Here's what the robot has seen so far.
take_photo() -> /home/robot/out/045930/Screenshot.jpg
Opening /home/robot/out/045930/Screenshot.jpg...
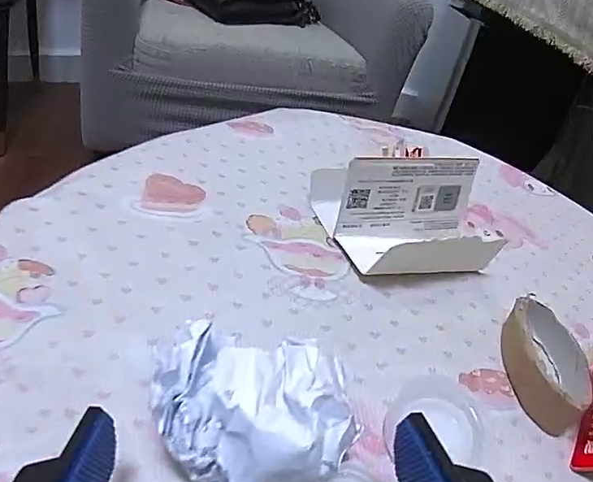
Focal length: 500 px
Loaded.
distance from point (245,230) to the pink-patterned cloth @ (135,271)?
approximately 2.3 inches

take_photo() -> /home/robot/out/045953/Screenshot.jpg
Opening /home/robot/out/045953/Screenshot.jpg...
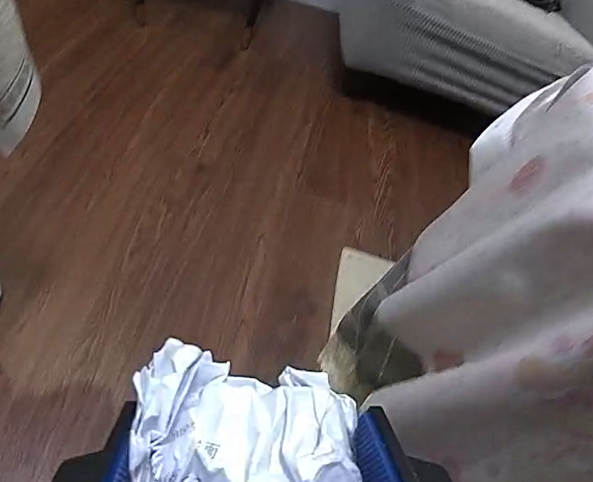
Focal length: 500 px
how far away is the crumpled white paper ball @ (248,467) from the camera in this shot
approximately 3.6 inches

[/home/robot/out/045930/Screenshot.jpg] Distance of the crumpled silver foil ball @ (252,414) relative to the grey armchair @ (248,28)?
approximately 41.0 inches

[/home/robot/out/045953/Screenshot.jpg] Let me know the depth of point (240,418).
approximately 4.0 inches

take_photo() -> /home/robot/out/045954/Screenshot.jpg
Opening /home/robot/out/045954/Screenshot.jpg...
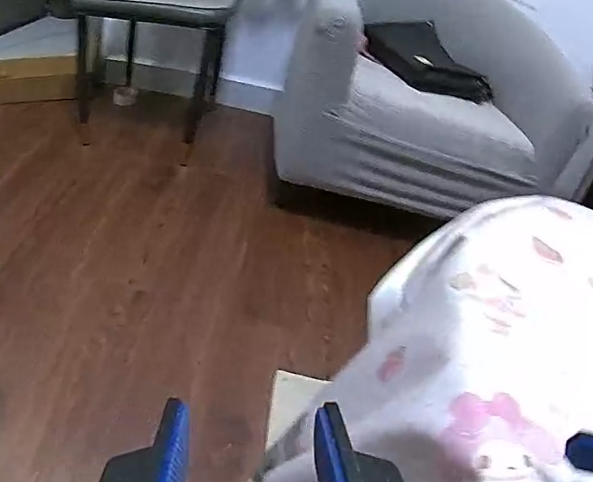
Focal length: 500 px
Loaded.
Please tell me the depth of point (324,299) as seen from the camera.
approximately 40.5 inches

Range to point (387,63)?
approximately 49.4 inches

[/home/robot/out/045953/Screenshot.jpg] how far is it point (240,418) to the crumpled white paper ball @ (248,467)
approximately 0.5 inches

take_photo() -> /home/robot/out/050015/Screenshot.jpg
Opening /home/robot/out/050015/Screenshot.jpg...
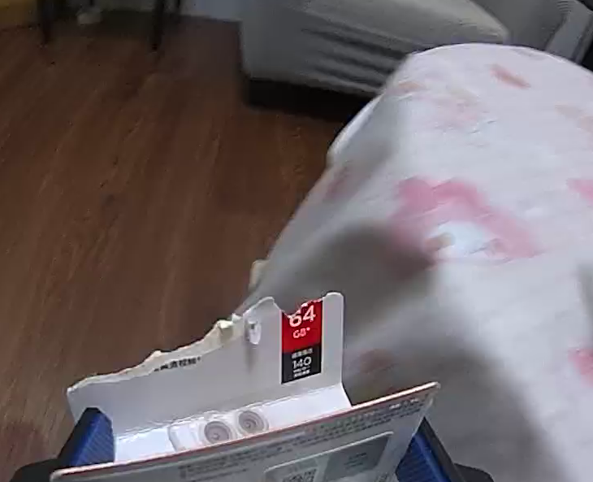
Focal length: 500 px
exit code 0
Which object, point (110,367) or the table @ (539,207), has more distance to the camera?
point (110,367)

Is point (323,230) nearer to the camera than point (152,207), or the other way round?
point (323,230)

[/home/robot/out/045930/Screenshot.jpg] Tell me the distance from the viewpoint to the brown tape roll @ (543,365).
approximately 7.1 inches

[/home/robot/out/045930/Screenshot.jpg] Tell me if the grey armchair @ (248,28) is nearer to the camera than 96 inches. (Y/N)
Y

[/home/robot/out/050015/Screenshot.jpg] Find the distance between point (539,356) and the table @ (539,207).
approximately 3.4 inches

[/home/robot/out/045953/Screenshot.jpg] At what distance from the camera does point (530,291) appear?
approximately 8.8 inches

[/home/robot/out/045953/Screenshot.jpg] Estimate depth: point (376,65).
approximately 42.6 inches

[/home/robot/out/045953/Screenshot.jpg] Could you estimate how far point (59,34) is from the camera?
approximately 45.0 inches

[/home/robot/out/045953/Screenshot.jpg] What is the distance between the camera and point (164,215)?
approximately 31.5 inches

